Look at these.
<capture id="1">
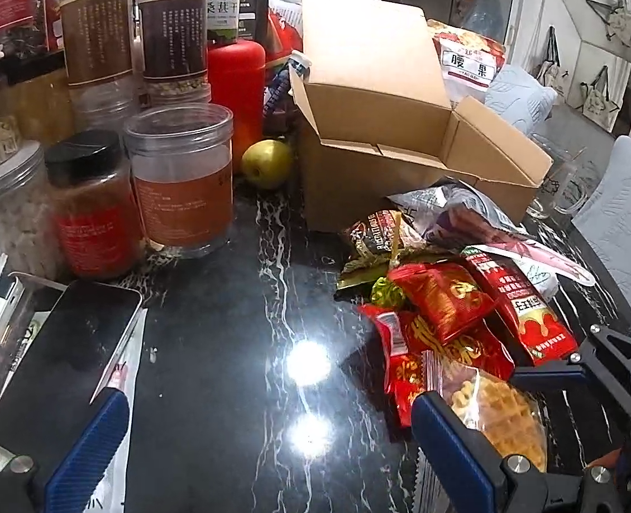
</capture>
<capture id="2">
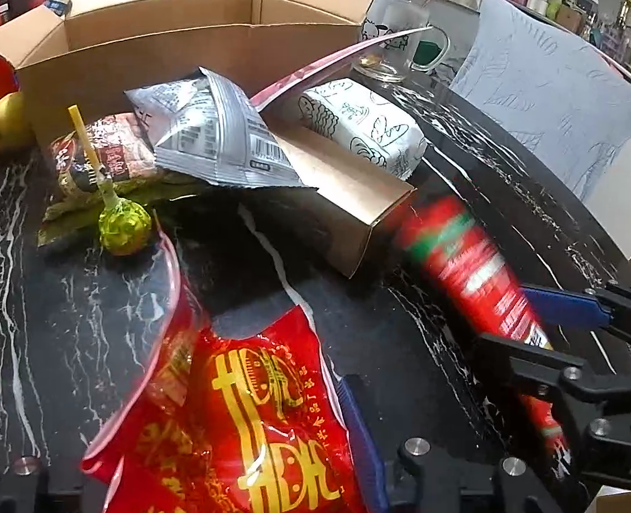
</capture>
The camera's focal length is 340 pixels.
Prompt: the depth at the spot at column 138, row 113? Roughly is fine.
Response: About 157 mm.

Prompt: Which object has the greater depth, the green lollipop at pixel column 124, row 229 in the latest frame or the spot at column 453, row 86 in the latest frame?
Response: The spot at column 453, row 86 in the latest frame.

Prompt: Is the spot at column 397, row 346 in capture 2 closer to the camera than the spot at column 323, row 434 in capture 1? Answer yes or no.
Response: Yes.

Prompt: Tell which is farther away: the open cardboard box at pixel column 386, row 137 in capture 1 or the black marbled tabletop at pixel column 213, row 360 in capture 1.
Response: The open cardboard box.

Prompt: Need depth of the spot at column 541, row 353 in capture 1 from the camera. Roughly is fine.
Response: About 188 mm.

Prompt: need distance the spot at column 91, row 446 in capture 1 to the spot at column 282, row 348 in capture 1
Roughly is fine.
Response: About 160 mm.

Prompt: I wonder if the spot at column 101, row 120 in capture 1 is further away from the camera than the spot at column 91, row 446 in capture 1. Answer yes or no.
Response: Yes.

